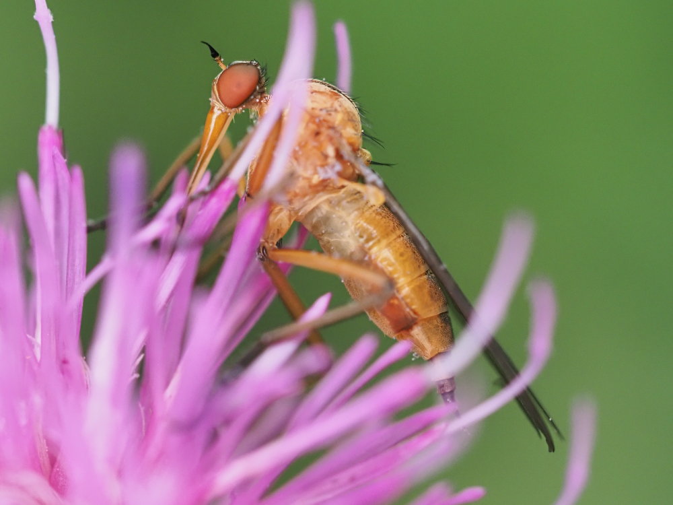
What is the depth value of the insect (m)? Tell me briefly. Roughly 0.031 m from the viewpoint.
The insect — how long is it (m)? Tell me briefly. close to 0.012 m
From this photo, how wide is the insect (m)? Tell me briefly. I'd say 0.003 m.
